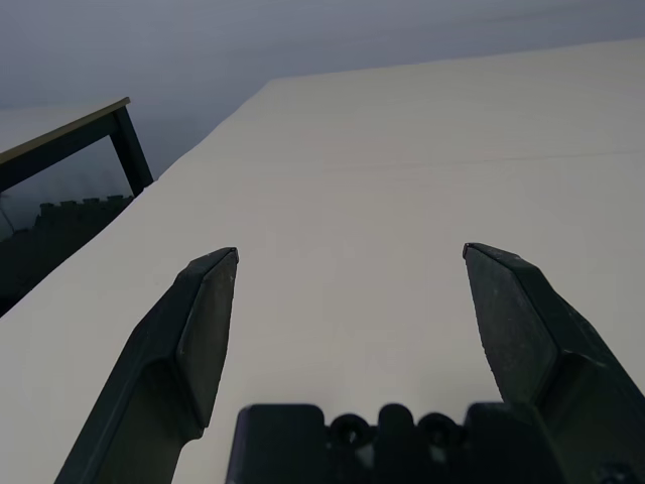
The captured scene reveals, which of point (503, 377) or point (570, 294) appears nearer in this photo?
point (503, 377)

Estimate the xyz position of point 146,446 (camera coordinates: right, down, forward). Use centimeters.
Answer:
(-3.2, 3.7, 7.2)

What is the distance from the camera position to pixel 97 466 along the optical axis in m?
0.059

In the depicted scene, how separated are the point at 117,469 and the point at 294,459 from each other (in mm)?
31

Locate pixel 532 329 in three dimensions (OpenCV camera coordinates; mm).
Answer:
(45, 18, 85)

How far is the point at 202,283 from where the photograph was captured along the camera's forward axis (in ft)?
0.318

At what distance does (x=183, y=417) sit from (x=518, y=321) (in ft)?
0.255

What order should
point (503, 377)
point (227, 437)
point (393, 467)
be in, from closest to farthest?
1. point (393, 467)
2. point (503, 377)
3. point (227, 437)

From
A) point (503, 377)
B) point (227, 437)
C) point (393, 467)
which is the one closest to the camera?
point (393, 467)

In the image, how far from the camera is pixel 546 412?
0.083 metres

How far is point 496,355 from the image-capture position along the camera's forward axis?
0.102m

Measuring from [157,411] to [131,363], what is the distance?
0.011 metres

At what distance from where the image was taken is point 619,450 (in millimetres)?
65

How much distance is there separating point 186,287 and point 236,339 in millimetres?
138

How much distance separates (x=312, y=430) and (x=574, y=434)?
0.176 feet

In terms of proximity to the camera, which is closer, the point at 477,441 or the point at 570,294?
the point at 477,441

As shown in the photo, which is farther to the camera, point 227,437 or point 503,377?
point 227,437

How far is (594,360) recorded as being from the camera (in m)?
0.072

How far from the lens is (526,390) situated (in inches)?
3.39

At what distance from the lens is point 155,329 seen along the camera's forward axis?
8.2 centimetres

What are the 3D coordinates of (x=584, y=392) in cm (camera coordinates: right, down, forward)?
(4.9, 2.8, 7.4)

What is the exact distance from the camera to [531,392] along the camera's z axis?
0.084 metres
